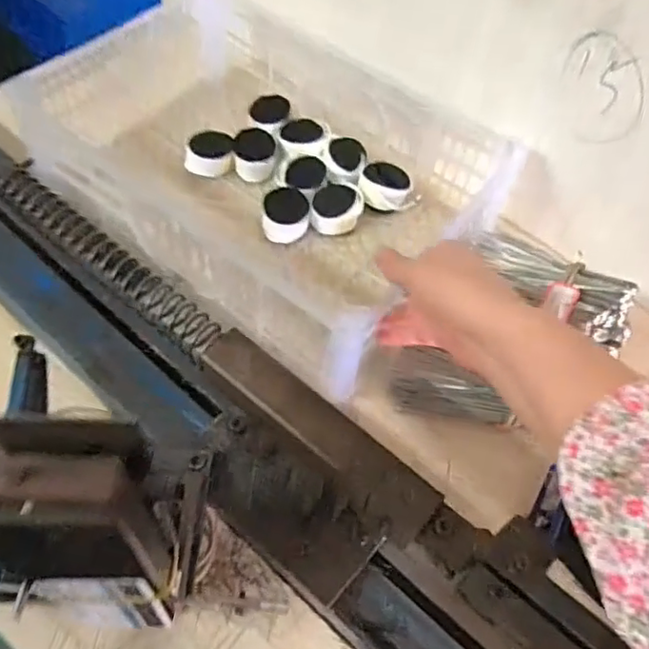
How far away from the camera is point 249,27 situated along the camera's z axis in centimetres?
69.5

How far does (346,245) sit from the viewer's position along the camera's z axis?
63.3cm

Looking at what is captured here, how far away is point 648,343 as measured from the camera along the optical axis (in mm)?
621

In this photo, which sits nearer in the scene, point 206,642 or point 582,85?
point 206,642

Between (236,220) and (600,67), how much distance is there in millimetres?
345

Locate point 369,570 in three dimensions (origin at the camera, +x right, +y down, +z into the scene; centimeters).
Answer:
(3.1, 17.0, 40.9)

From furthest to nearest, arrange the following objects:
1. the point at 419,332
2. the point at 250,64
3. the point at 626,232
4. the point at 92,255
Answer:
the point at 250,64, the point at 626,232, the point at 419,332, the point at 92,255

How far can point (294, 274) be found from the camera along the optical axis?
1.973ft

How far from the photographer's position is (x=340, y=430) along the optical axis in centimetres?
33.4

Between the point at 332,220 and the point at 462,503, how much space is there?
300 millimetres

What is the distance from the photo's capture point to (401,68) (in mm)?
638

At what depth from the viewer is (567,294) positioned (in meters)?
0.51

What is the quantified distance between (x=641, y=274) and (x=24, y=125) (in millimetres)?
606

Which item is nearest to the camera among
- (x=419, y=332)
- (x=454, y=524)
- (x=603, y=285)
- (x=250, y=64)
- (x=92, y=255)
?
(x=454, y=524)

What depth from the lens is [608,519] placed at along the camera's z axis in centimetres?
27.4

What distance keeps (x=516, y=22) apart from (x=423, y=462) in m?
0.38

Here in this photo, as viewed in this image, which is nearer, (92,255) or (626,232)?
(92,255)

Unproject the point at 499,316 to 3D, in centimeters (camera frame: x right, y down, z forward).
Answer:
(9.9, -0.4, 34.9)

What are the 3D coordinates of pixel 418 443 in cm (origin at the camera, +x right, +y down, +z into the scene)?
(8.0, 10.3, 51.6)

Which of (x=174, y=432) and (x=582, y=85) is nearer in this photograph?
(x=174, y=432)

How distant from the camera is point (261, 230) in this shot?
2.031ft

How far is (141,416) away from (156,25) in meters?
0.47

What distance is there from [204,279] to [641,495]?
1.278 ft
